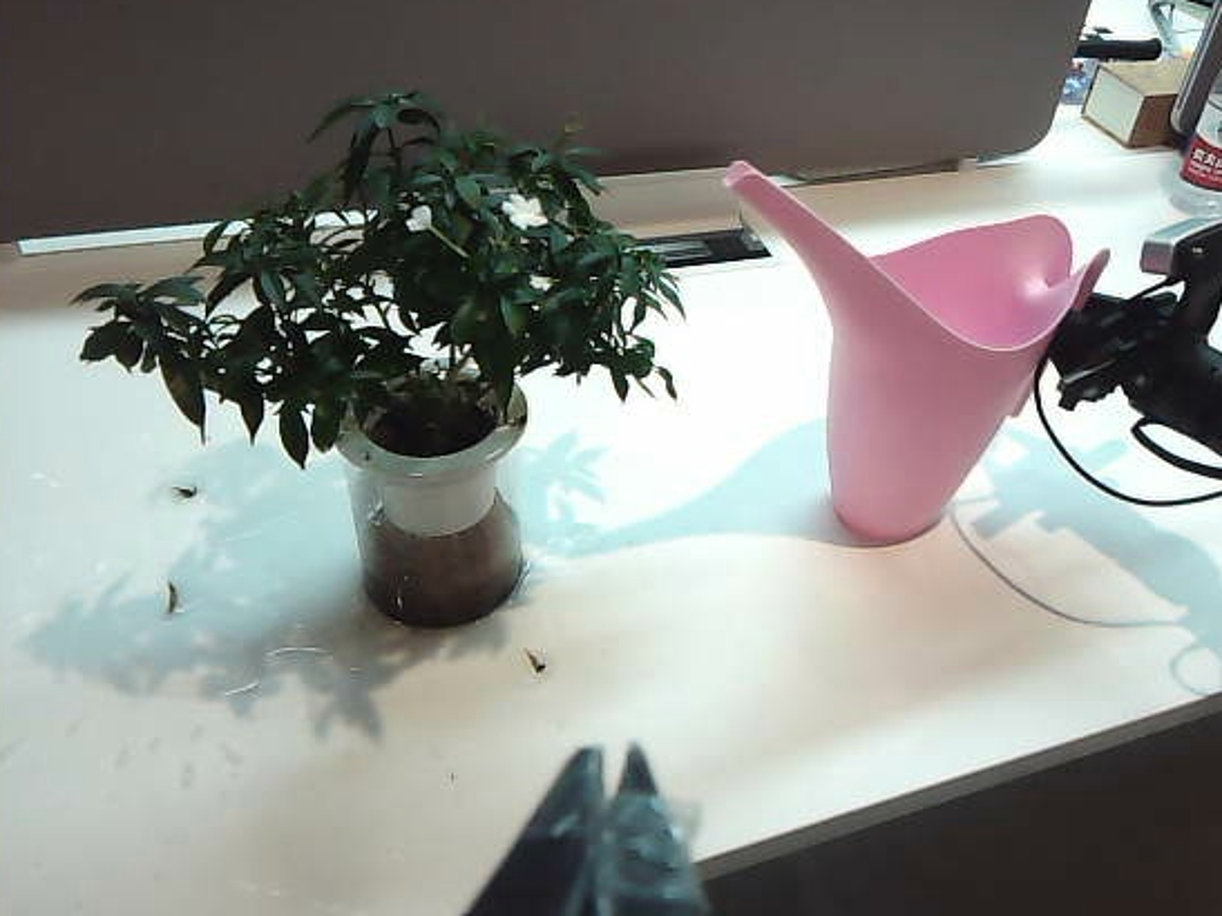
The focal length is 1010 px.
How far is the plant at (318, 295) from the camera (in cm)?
45.2
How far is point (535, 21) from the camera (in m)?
0.930
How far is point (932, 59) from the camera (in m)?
1.123
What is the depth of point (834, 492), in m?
0.737
